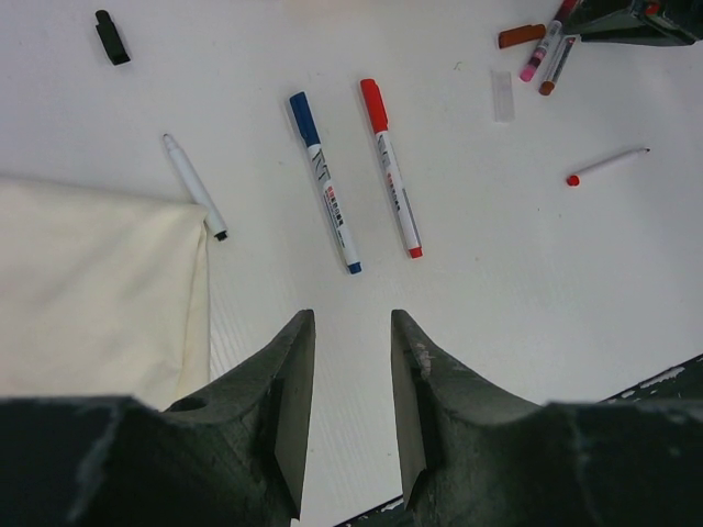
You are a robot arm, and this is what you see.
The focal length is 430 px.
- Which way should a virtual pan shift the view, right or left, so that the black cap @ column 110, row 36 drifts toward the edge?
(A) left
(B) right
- (B) right
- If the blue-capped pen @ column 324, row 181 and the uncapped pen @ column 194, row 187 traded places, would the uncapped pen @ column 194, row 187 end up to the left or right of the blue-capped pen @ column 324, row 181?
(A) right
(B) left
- (A) right
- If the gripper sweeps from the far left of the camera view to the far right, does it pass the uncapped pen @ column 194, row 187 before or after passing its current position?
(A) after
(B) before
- (B) before
